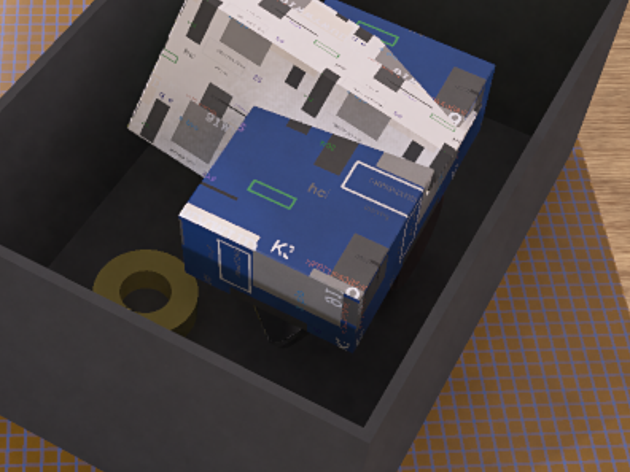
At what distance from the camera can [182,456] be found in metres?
0.686

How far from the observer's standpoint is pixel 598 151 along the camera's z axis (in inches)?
86.83

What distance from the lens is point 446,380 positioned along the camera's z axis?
807mm

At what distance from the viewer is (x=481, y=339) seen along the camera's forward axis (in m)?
0.832

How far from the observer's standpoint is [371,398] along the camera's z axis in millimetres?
794

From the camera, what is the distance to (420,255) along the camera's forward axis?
849 millimetres

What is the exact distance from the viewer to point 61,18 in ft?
3.192

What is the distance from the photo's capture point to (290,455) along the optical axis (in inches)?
24.71
